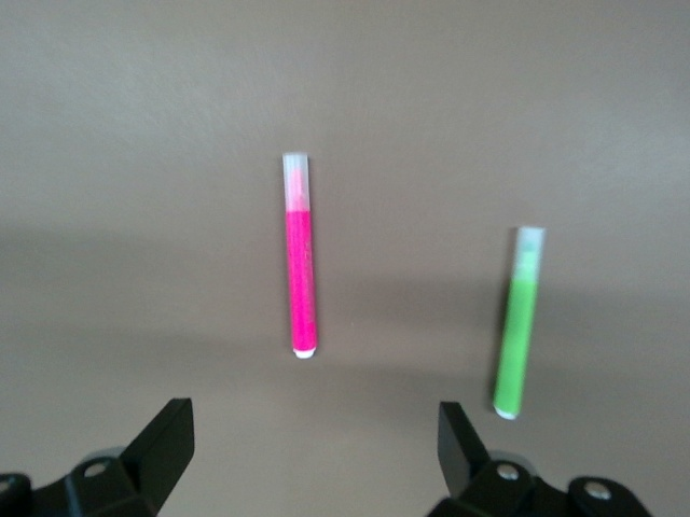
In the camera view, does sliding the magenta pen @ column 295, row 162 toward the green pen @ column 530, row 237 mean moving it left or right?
right
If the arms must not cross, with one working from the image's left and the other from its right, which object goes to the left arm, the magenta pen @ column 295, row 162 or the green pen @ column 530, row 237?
the magenta pen
